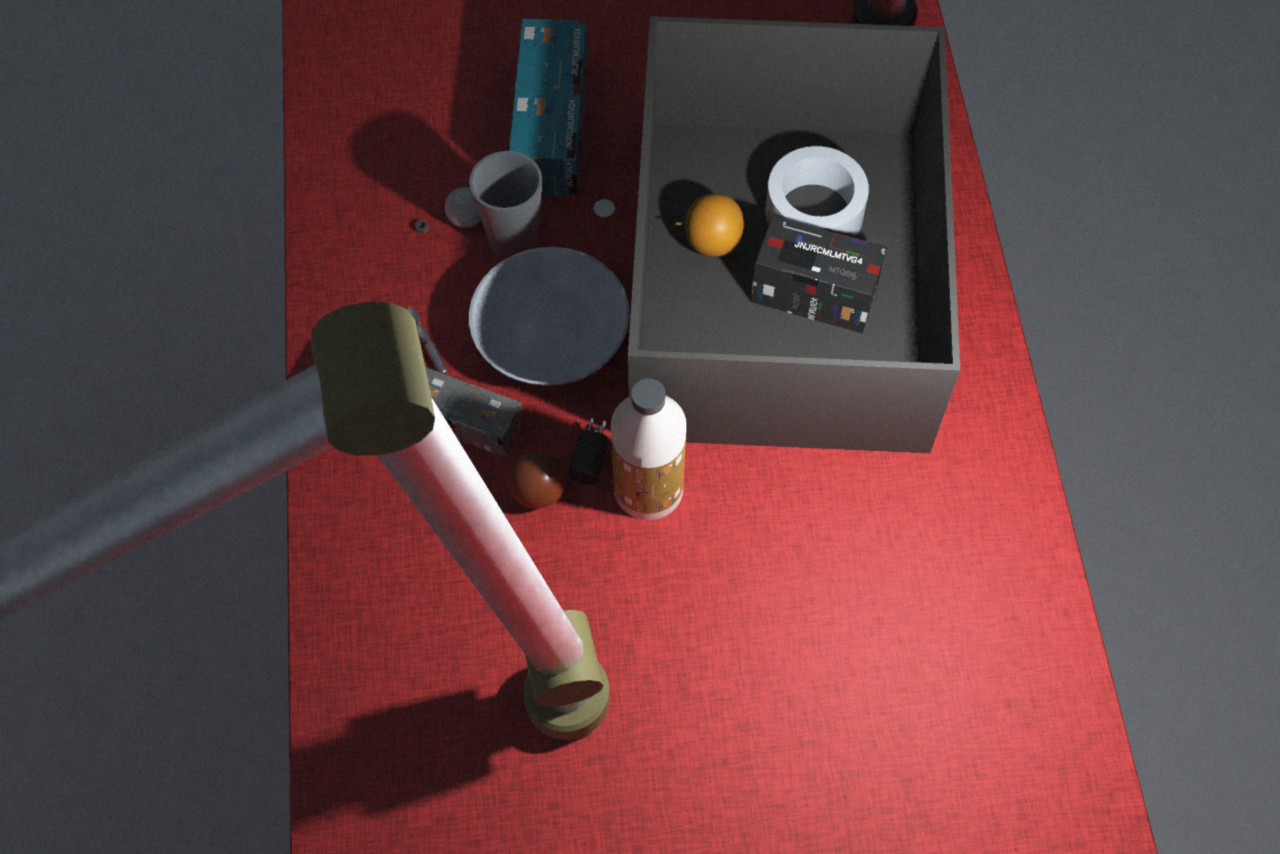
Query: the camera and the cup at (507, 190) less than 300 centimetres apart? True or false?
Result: true
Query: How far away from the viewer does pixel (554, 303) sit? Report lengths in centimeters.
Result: 165
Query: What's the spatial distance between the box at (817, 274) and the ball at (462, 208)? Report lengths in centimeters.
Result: 38
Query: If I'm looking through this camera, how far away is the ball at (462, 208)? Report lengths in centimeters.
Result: 167
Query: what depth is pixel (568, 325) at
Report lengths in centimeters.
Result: 164
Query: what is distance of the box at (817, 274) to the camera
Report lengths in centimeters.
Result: 158
